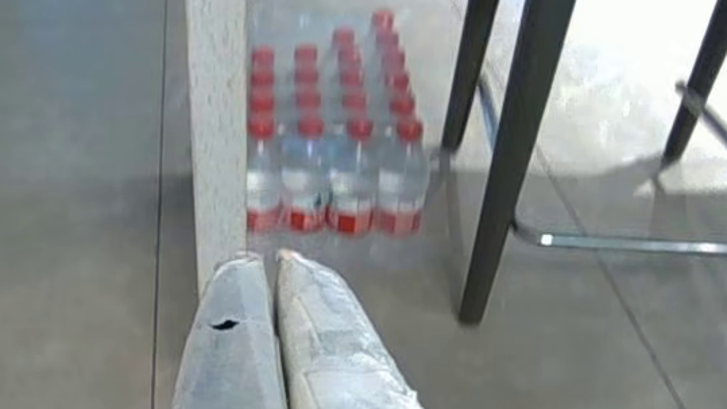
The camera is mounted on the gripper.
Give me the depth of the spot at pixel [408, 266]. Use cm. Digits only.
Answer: 123.3
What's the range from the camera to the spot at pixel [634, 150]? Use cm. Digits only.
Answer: 153.5
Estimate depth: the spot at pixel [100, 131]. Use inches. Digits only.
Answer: 57.3
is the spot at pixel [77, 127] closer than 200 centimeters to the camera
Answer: yes
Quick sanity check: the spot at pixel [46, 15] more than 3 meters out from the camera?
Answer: no
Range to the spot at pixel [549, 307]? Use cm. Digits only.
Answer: 119.3
